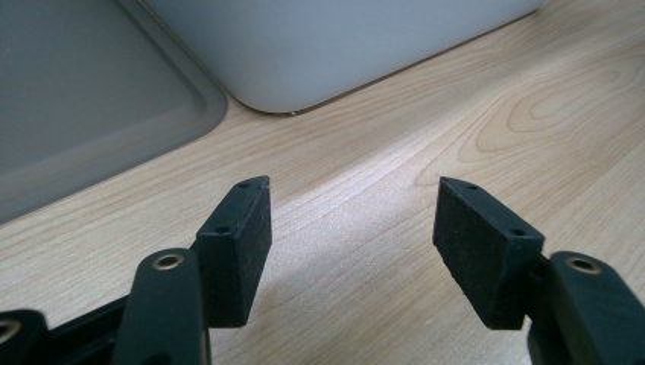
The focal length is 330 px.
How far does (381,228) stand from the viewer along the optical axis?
13.5 centimetres

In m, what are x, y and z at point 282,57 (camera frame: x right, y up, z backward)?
(-0.017, 0.054, -0.141)

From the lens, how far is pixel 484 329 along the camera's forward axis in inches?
4.49

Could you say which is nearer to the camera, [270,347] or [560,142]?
[270,347]

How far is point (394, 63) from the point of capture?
19.4 centimetres

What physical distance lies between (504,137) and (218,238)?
0.167 m

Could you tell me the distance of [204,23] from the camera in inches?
5.90

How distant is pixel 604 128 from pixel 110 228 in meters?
0.259

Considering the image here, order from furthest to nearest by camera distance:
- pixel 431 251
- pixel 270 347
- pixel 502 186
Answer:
pixel 502 186
pixel 431 251
pixel 270 347

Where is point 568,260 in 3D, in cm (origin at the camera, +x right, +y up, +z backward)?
(4.8, -1.5, -6.4)

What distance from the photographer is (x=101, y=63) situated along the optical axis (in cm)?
17.9

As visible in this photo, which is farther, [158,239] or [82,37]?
[82,37]

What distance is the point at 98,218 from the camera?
126mm

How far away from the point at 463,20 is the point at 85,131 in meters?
0.222

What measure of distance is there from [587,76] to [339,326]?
24.4 centimetres

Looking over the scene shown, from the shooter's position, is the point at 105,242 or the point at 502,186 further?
the point at 502,186

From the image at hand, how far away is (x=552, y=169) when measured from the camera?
16.6cm

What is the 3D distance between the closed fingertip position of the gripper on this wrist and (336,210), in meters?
0.026

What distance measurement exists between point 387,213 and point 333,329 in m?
0.053

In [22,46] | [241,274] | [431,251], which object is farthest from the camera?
[22,46]

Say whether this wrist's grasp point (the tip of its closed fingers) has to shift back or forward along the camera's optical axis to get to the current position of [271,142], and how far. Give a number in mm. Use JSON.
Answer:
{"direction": "forward", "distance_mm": 46}

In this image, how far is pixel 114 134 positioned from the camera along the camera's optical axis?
0.150 meters

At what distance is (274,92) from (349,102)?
1.84 inches

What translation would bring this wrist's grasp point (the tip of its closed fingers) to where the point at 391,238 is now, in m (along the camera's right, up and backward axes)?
(0.018, -0.015, -0.020)

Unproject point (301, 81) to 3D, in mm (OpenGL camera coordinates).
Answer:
(-10, 48, -155)

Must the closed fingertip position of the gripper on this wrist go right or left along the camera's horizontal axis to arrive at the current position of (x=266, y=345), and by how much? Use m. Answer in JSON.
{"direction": "left", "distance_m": 0.027}

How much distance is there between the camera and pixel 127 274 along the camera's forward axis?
4.48 inches
